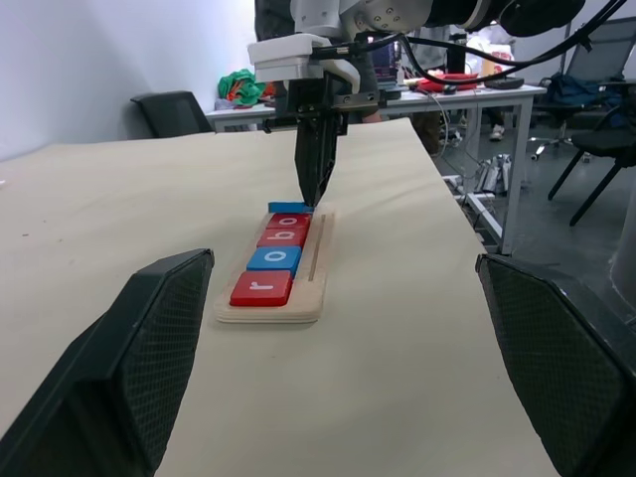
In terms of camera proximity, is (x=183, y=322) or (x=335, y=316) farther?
(x=335, y=316)

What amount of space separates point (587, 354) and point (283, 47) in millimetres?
245

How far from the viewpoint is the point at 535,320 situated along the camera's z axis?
75mm

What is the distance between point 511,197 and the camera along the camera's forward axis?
144.8 cm

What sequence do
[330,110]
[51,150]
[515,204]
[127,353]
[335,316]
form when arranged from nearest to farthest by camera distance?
1. [127,353]
2. [335,316]
3. [330,110]
4. [51,150]
5. [515,204]

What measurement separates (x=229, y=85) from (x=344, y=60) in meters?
1.35

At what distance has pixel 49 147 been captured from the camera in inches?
31.23

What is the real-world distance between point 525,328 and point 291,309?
0.13m

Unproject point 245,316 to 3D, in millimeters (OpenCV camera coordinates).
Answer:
(-36, 39, 200)

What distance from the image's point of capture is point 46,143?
0.80 metres

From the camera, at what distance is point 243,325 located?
20.0cm

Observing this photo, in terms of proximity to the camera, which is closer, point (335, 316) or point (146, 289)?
point (146, 289)

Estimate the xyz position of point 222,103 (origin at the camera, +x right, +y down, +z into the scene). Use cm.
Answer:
(-36.0, -52.8, 149.3)

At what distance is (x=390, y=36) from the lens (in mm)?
328

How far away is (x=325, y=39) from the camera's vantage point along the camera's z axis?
267mm

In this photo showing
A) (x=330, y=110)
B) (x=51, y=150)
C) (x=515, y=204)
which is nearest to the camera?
(x=330, y=110)

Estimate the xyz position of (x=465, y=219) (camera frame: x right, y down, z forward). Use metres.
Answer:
(0.114, -0.017, 0.296)

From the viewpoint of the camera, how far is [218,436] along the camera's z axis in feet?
0.39

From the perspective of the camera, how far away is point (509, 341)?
86mm

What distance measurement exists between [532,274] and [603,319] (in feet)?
0.05

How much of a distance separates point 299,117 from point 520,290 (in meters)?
0.24

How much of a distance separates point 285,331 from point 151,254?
14.8 cm
